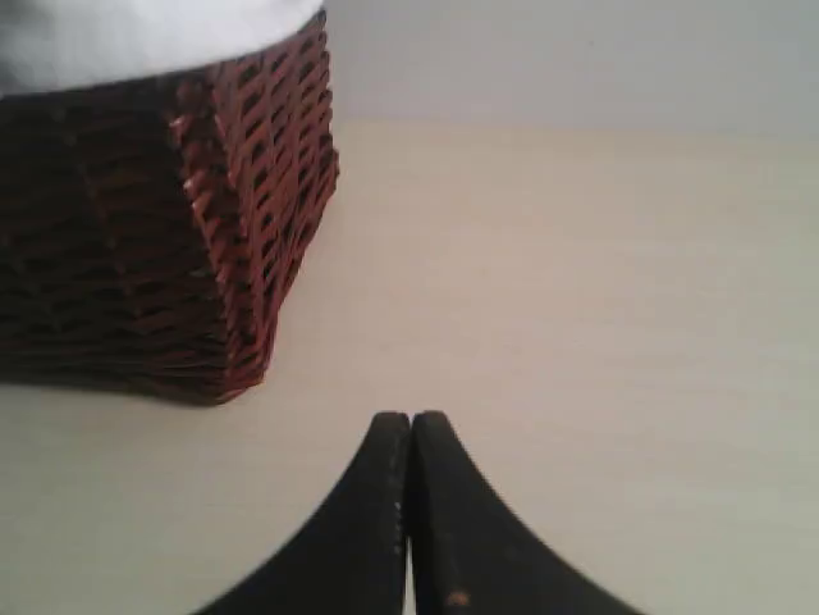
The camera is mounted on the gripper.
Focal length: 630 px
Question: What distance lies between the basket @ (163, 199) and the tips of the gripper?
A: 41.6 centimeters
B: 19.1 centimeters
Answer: B

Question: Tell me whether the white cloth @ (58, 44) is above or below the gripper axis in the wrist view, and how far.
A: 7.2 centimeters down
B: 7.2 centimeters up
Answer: B

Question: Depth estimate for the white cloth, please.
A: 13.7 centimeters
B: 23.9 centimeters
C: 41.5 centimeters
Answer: B

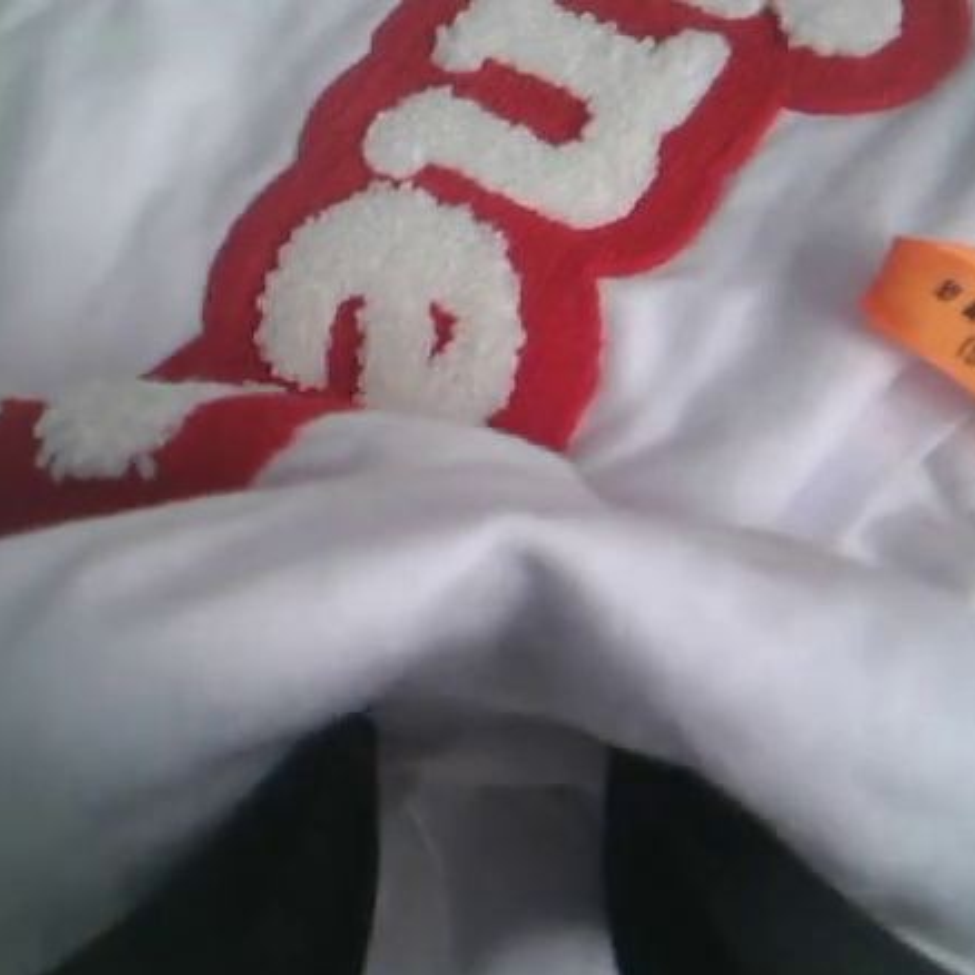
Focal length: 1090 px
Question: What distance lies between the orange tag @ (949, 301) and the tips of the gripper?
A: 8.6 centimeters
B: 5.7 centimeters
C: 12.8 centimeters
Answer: A

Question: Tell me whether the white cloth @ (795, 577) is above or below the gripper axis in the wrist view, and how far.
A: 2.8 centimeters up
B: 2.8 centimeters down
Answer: A

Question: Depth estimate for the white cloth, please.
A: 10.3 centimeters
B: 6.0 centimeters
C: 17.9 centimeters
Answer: A

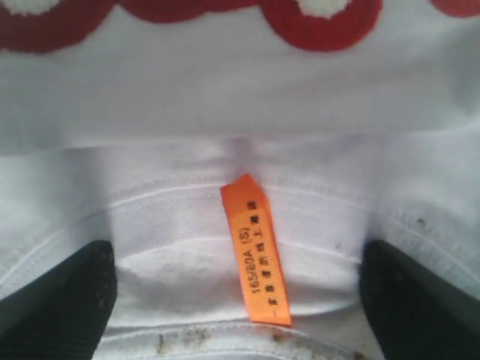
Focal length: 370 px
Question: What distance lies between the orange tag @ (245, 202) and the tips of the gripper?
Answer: 2.4 centimeters

